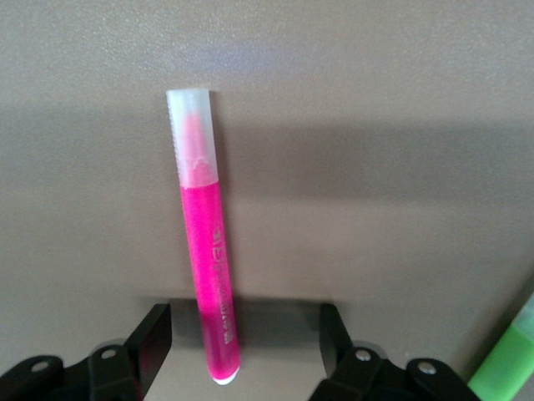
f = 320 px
What's the offset between my fingertips and the magenta-pink pen at pixel (189, 112), per axis of my own frame? -> 1.8 cm left / 9.7 cm up / 3.6 cm back
How much should the hand move in the plane at right angles to the fingers to point right at the green pen at pixel (506, 368)? -> 11.5 cm right / 1.1 cm down
What's the depth of the green pen at pixel (506, 368) in this frame? -> 14.1 cm
